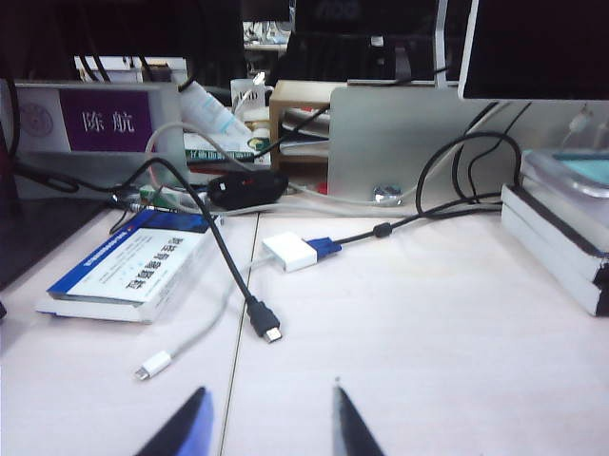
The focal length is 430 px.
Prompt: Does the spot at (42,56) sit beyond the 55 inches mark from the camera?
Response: No.

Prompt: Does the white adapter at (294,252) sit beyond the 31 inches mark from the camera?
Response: No.

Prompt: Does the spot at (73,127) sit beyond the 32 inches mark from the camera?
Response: No.

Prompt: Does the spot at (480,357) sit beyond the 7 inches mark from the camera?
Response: Yes.

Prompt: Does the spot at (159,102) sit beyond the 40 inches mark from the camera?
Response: No.

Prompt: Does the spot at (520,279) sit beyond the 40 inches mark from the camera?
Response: No.

